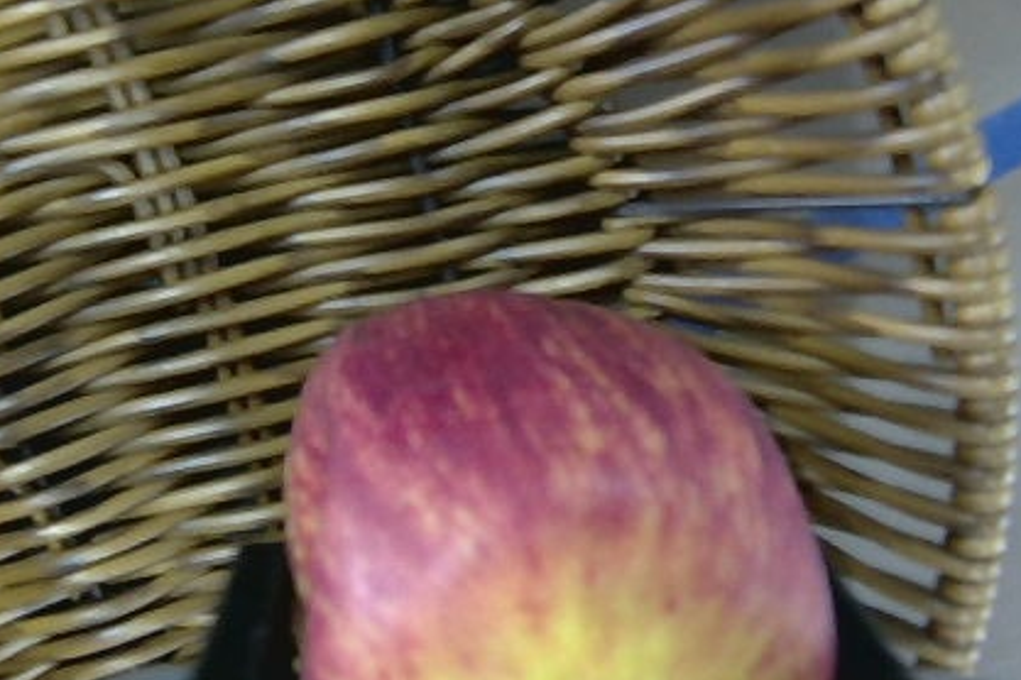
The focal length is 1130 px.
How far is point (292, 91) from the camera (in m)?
0.169
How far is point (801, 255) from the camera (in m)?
0.170
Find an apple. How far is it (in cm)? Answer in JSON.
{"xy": [559, 556], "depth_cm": 11.3}
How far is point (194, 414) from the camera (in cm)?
18.1
